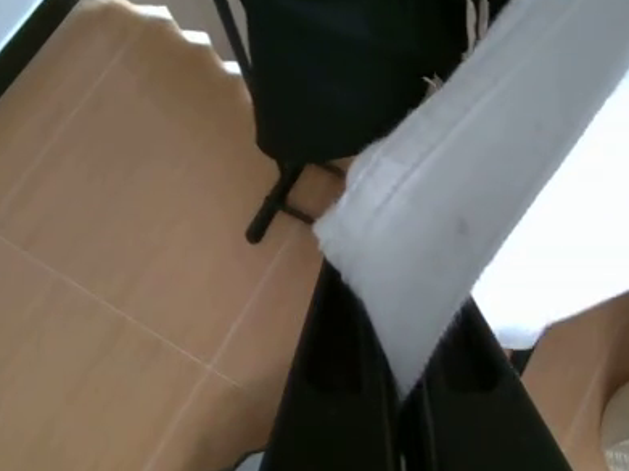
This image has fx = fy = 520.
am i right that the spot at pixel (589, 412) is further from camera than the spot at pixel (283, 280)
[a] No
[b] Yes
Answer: a
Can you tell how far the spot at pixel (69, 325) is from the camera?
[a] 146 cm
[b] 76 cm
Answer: a
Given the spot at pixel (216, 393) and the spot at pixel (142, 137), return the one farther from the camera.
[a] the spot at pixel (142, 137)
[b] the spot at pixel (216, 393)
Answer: a
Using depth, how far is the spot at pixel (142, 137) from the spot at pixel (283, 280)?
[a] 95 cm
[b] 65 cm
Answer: b
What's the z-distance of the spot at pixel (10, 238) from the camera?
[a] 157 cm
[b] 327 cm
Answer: a
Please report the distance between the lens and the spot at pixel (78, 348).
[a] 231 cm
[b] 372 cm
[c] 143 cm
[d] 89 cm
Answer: c
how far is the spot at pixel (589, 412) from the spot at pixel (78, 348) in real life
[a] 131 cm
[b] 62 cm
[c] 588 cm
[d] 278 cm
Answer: a
